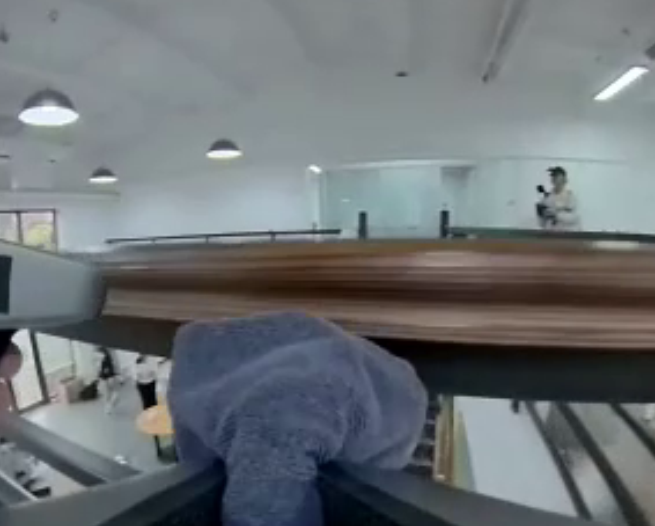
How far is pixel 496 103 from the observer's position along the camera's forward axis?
5693 mm

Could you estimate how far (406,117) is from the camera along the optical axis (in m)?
6.15

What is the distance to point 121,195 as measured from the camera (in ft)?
26.22

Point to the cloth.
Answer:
(292, 399)

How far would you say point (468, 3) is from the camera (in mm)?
3670

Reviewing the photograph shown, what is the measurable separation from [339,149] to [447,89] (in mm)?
2210

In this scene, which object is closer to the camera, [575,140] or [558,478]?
[558,478]

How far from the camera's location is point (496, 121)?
5778 mm

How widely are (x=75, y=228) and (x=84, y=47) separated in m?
5.13

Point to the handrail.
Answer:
(524,297)

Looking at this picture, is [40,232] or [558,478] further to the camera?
[40,232]

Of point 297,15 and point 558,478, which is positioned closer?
point 558,478

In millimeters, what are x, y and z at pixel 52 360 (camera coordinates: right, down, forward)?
(-6486, 2260, 6558)

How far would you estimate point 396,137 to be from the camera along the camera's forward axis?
6.28m

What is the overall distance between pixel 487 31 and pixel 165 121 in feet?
19.91

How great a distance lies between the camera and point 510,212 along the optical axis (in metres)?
6.37

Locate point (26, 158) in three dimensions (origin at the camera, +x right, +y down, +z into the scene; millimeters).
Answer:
(-4981, -1897, 4544)

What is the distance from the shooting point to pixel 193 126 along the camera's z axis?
6829 mm

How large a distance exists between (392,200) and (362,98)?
102.71 inches
